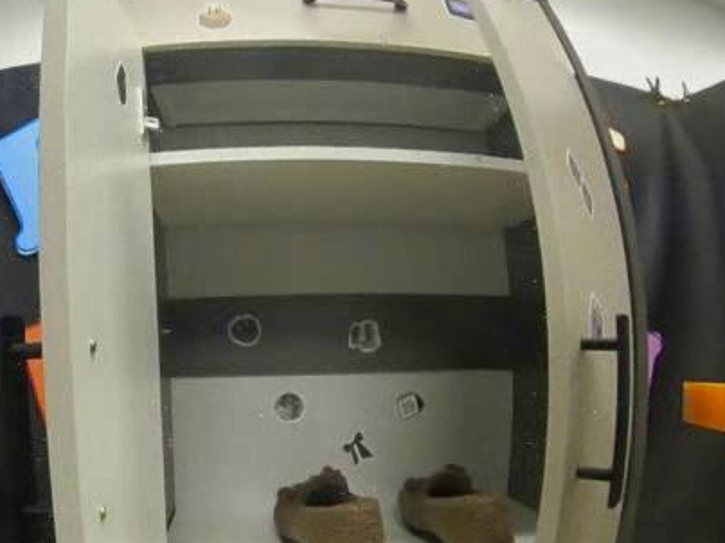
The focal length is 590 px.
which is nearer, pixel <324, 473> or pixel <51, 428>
Pixel <51, 428>.
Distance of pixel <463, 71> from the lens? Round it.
0.66 meters.
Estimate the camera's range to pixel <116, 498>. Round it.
0.29 meters.
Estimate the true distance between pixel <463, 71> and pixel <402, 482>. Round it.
0.63 meters.
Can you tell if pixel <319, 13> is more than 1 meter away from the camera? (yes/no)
No.
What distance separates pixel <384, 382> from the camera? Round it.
0.82 meters.
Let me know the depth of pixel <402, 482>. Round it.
0.79 meters.
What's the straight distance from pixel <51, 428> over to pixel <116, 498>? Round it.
0.09 meters.
